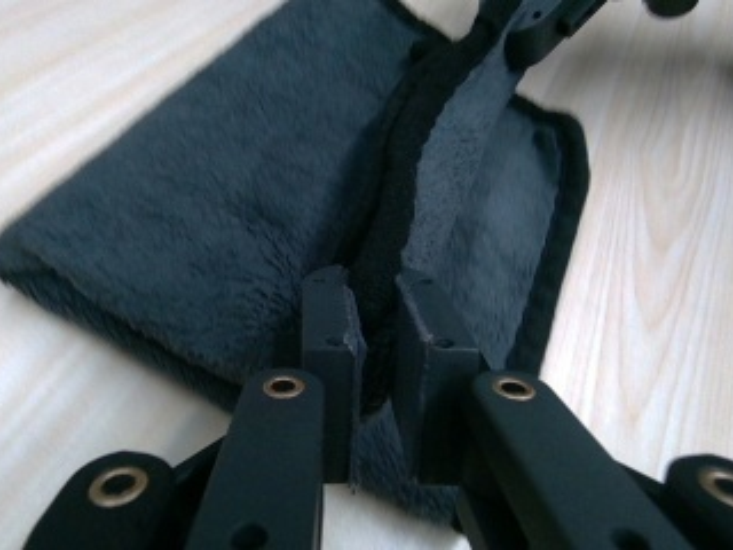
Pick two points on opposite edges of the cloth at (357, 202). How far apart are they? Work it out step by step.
Actual size ~ 16.2 cm
Edges: (171, 97), (553, 313)
Size in the image = sqrt((553 - 171)**2 + (313 - 97)**2) = 439 px
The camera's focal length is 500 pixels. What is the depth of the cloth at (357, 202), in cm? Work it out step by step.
Distance = focal length * actual size / size in the image = 500 * 16.2 / 439 = 18.5 cm
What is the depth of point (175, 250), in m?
0.16
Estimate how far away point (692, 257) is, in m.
0.20
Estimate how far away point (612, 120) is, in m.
0.25
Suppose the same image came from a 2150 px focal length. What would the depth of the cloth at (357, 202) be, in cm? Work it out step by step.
Distance = focal length * actual size / size in the image = 2150 * 16.2 / 439 = 79.3 cm
